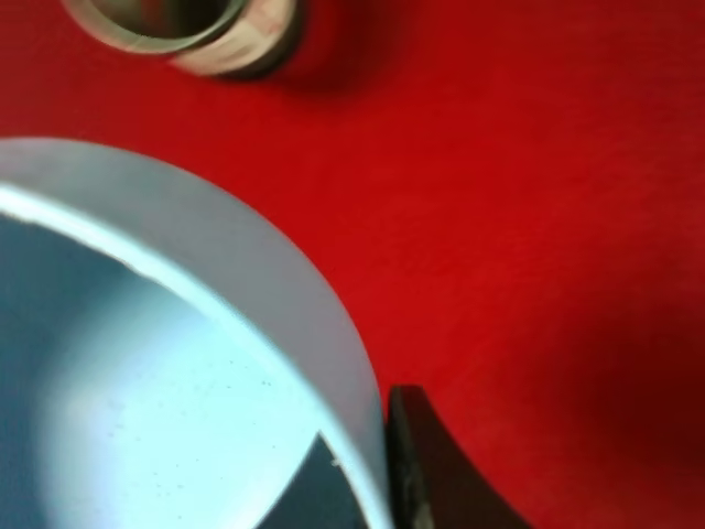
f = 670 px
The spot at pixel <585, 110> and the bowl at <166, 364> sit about twenty-nine centimetres from each other.
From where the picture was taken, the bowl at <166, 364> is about fourteen centimetres away.
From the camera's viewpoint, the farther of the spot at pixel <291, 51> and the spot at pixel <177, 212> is the spot at pixel <291, 51>.
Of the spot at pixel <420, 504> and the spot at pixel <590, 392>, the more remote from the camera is the spot at pixel <590, 392>.
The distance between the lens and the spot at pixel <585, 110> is thirty-six centimetres.
